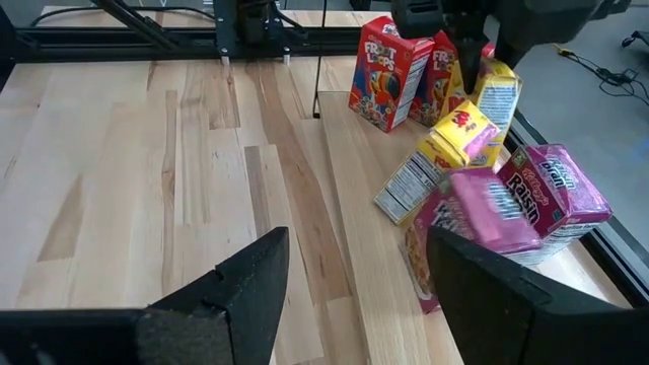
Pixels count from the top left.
Is the gripper's aim off the purple box near 470,207 by no more than 0.037 metres?
Answer:
no
Gripper aimed at the yellow cereal box near 453,141, within 0.04 metres?
Answer:
no
sideways + vertical offset from gripper axis to the red cardboard cereal box near 392,56
In metres, please. Number only. Count left and down as positive.
Answer:
-0.059, -0.060
Report the distance the red cardboard cereal box near 392,56 lies ahead of the fingertips along the gripper's heading. In metres, please. Number only.
Answer:
0.306
